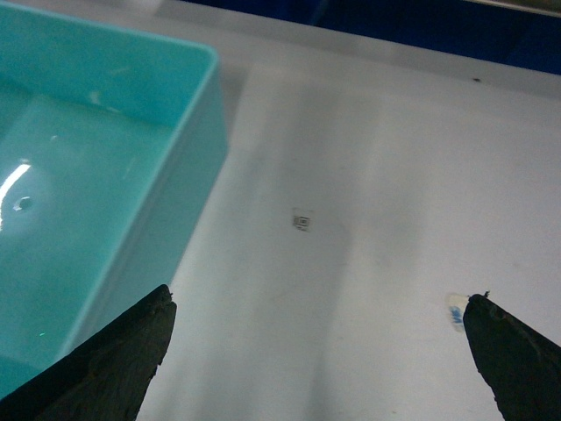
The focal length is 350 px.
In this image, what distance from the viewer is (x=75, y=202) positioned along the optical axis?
0.30 m

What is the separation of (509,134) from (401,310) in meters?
0.21

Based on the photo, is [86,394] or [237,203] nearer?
[86,394]

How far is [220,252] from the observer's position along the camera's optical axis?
11.18 inches

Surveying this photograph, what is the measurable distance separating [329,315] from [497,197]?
18.3 centimetres

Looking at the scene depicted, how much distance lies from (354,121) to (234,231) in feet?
0.53

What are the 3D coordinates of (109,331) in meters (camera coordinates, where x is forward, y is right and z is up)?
(0.078, -0.039, -0.025)

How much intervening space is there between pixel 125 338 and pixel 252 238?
214 millimetres

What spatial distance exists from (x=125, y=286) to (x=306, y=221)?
14.9cm

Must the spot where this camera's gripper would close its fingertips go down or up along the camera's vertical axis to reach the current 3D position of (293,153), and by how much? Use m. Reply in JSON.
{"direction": "up", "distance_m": 0.083}

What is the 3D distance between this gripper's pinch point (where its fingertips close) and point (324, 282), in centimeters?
17.7

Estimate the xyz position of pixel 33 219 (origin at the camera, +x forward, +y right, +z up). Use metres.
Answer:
(0.295, -0.213, -0.001)

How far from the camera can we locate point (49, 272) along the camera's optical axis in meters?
0.28

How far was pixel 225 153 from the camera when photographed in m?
0.32

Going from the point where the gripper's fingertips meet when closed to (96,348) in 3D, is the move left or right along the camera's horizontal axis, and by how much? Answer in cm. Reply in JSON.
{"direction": "left", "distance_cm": 4.8}

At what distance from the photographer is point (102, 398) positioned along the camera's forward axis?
7.0cm

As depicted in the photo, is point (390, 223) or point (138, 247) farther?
point (390, 223)

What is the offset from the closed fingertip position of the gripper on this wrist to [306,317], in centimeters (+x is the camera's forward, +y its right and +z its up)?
(16.2, 0.5, -5.1)

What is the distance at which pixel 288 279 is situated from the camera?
0.28 m

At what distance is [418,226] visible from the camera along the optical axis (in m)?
0.30

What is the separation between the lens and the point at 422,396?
0.24 meters

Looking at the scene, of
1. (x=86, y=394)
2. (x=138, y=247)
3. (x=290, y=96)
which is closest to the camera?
(x=86, y=394)

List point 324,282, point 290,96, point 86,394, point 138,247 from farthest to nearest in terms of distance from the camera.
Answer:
1. point 290,96
2. point 324,282
3. point 138,247
4. point 86,394

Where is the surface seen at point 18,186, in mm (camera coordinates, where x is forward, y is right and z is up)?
(309, -236, 28)

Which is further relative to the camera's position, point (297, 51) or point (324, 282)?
point (297, 51)

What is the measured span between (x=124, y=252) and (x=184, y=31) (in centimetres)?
30.6

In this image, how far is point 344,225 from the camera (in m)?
0.30
